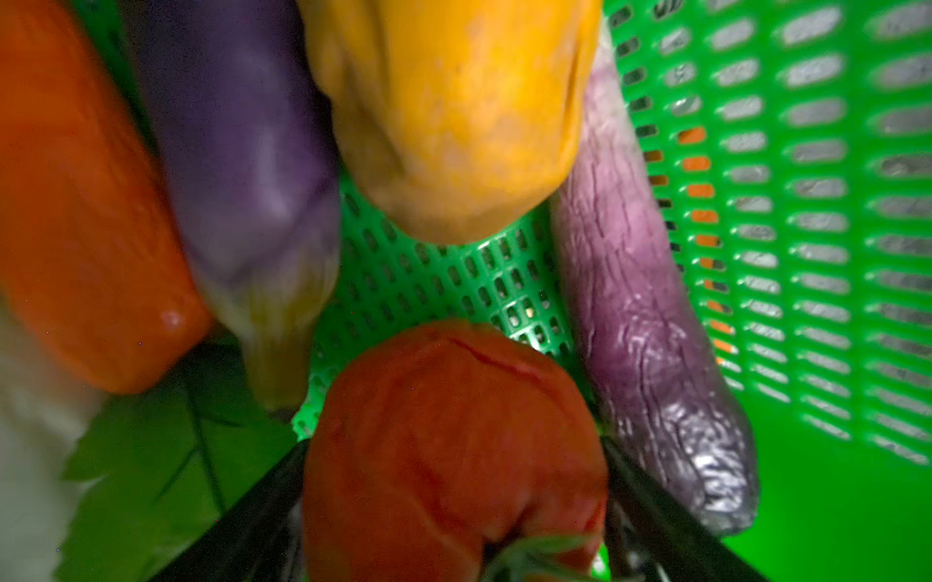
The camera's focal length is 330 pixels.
In image coordinates, the gripper lies on the following side of the green basket at (x=778, y=95): left.
Looking at the image, the purple aubergine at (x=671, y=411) is positioned relative to the green basket at (x=778, y=95) in this vertical direction: down.
The gripper lines up with the purple aubergine by moving to the right.
